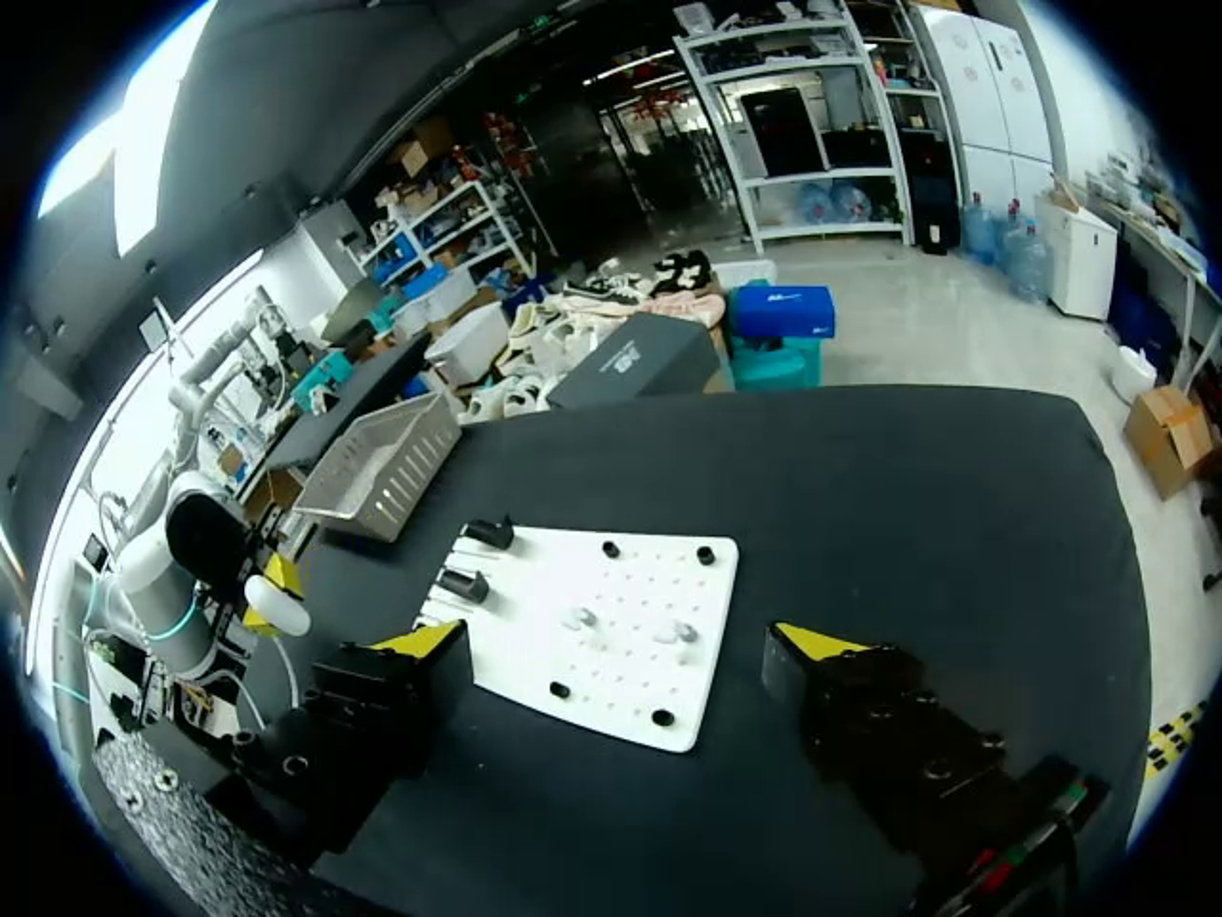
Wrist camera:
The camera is 26.3 cm above the table.
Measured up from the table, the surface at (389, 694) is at 21.1 cm.
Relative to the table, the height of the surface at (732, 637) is 0.0 cm.
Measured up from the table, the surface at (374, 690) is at 21.4 cm.
